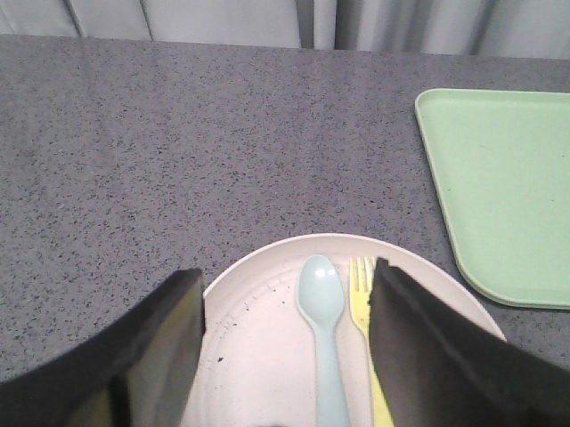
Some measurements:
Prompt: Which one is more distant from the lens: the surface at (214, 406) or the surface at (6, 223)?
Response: surface at (6, 223)

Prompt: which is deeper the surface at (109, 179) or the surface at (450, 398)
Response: surface at (109, 179)

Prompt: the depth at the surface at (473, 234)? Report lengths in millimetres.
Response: 349

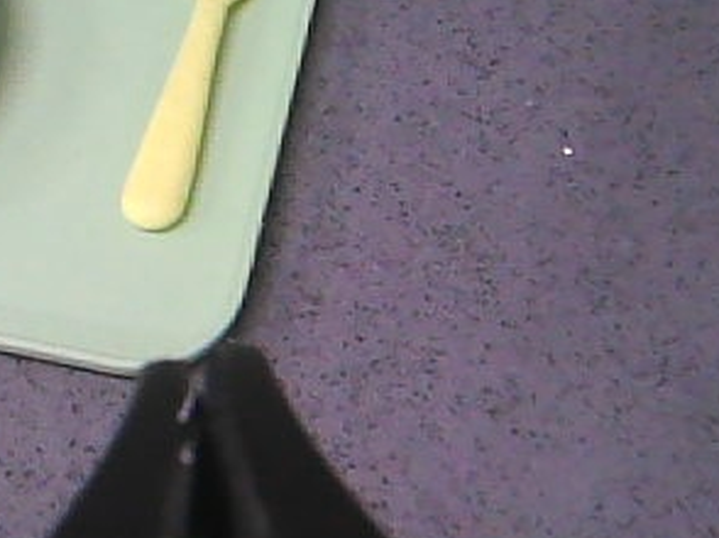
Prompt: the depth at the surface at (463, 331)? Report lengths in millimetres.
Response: 402

